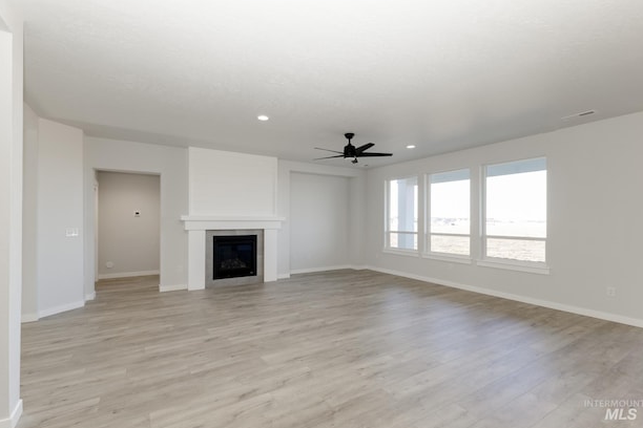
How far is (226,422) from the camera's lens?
2111 millimetres

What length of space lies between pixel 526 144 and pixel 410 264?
344 centimetres

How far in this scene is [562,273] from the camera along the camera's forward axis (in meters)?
4.74

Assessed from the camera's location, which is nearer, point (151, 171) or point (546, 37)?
point (546, 37)

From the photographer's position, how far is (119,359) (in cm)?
307

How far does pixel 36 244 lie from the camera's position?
14.2 ft

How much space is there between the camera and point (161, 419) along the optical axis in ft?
7.04

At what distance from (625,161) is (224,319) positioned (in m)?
5.78

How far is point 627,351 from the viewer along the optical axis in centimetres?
318

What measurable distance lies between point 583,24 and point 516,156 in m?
3.55

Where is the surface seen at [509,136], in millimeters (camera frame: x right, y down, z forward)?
(3137, -1293, 5197)

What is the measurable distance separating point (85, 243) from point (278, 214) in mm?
3564

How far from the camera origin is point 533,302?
5.04 metres

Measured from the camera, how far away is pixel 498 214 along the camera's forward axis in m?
5.72

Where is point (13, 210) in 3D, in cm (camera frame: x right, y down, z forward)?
(-199, -2, 206)

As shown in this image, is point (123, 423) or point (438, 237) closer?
point (123, 423)

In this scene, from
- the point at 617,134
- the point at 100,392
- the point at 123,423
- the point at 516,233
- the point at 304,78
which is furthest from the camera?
the point at 516,233

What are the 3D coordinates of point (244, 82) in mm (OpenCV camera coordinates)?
(-779, -1334, 3181)

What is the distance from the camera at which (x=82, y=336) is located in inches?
145

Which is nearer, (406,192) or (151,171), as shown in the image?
(151,171)

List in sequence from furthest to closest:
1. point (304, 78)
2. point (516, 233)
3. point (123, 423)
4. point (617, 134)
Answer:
point (516, 233) → point (617, 134) → point (304, 78) → point (123, 423)

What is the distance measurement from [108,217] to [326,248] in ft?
16.7

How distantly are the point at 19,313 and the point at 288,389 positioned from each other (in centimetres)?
201
